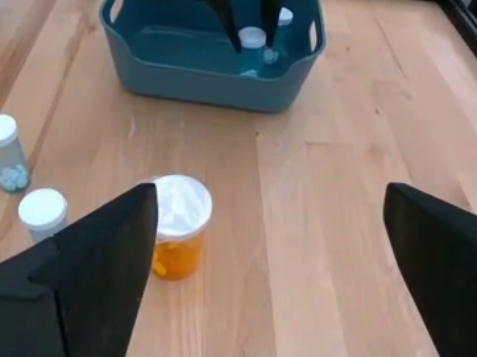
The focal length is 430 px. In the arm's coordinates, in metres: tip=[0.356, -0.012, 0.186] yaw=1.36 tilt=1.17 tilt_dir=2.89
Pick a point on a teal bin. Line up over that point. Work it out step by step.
Teal bin: pixel (202, 79)
Going straight down, the gripper lands: below the picture
Offset right in the picture ≈ -0.020 m
Offset up in the picture ≈ 0.241 m
Picture right, in the arm's axes = (cos(yaw), sin(yaw)) = (cos(1.36), sin(1.36)) = (0.209, 0.978)
Picture up, in the arm's axes = (-sin(yaw), cos(yaw)) = (-0.978, 0.209)
Move = offset right * picture right + offset up * picture up = -0.020 * (0.209, 0.978) + 0.241 * (-0.978, 0.209) = (-0.240, 0.031) m
Target = tip + move = (0.356, -0.012) + (-0.240, 0.031) = (0.116, 0.019) m
Length of the move = sqrt((-0.240)^2 + 0.031^2) = 0.242 m
Lined up before the move (within 0.02 m)? 0.242 >= 0.02, so no
